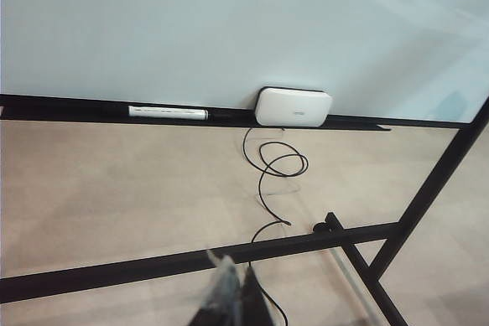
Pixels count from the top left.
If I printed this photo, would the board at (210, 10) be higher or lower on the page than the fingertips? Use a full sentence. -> The board at (210, 10) is higher in the photo.
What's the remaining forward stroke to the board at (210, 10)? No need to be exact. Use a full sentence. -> The board lies ahead of the gripper tips, along the gripper axis, by 0.43 m.
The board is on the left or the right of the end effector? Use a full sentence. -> With the gripper as reference, the board sits to the left.
